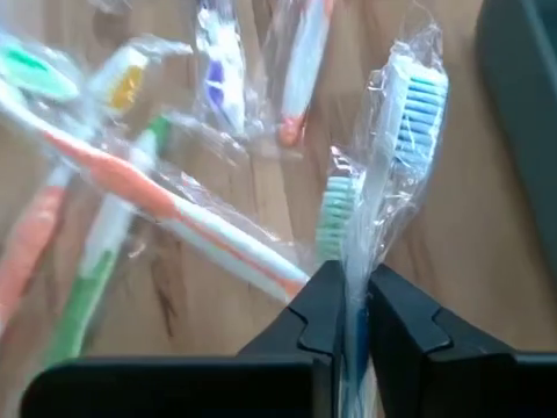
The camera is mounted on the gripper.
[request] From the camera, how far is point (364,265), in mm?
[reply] Approximately 98 millimetres
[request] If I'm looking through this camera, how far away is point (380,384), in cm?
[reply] Approximately 8.1 centimetres
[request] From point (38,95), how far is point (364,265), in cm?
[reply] Approximately 15.2 centimetres
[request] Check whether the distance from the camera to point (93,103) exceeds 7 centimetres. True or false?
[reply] True
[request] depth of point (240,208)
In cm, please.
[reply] Approximately 15.1 centimetres
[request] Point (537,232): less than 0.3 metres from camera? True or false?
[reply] True
